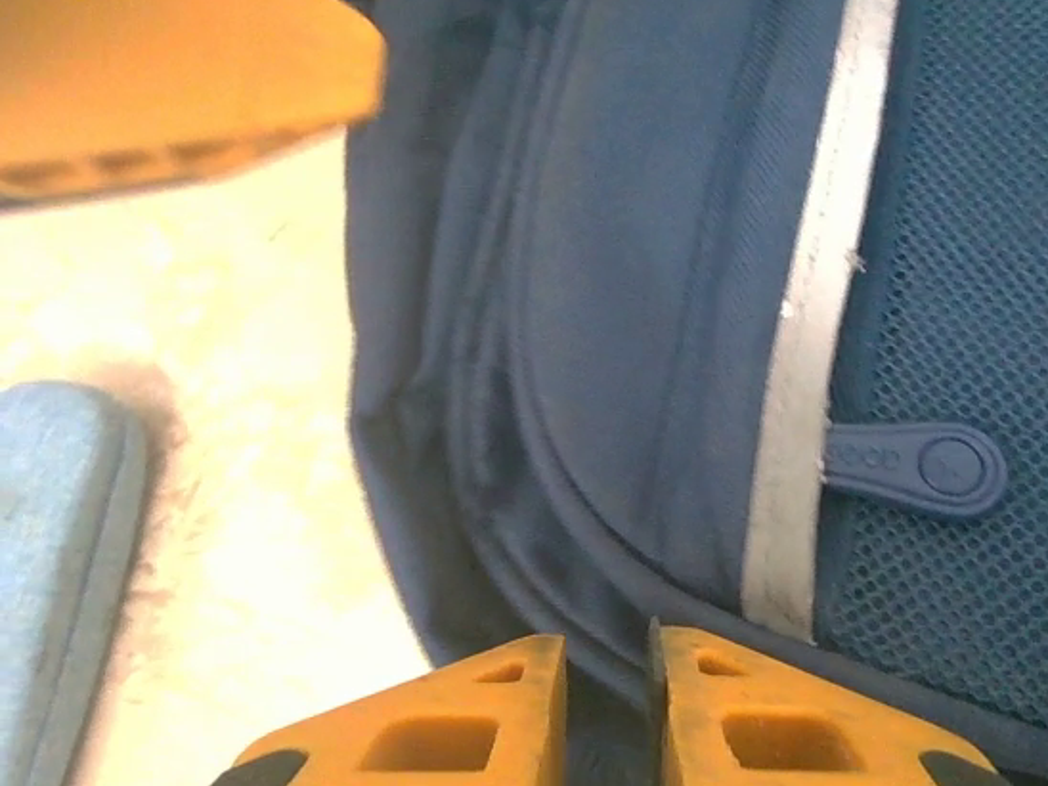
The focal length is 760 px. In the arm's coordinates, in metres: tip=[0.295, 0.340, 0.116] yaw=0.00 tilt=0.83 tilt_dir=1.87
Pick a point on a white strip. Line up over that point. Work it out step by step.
White strip: pixel (779, 551)
Spot straight below the gripper: (738, 653)
Offset right in the image ~ 0.019 m
Offset up in the image ~ 0.015 m
Image right, in the arm's axes = (cos(yaw), sin(yaw)) = (cos(0.00), sin(0.00)) = (1.000, 0.000)
Image up, in the arm's axes = (-sin(yaw), cos(yaw)) = (0.000, 1.000)
Move = offset right * image right + offset up * image up = 0.019 * (1.000, 0.000) + 0.015 * (0.000, 1.000) = (0.019, 0.015) m
Goal = tip + move = (0.295, 0.340) + (0.019, 0.015) = (0.314, 0.355) m
Distance to move = sqrt(0.019**2 + 0.015**2) = 0.024 m
Already lined up (within 0.02 m)? 0.024 >= 0.02, so no
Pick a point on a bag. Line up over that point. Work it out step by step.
Bag: pixel (698, 203)
Spot straight below the gripper: (738, 653)
Offset right in the image ~ 0.009 m (measured in the arm's xy plane; from this camera angle, the point appears left of the landing spot)
Offset up in the image ~ 0.075 m
Image right, in the arm's axes = (cos(yaw), sin(yaw)) = (cos(0.00), sin(0.00)) = (1.000, 0.000)
Image up, in the arm's axes = (-sin(yaw), cos(yaw)) = (0.000, 1.000)
Move = offset right * image right + offset up * image up = 0.009 * (1.000, 0.000) + 0.075 * (0.000, 1.000) = (0.009, 0.075) m
Goal = tip + move = (0.295, 0.340) + (0.009, 0.075) = (0.304, 0.415) m
Distance to move = sqrt(0.009**2 + 0.075**2) = 0.076 m
Already lined up (within 0.02 m)? 0.076 >= 0.02, so no
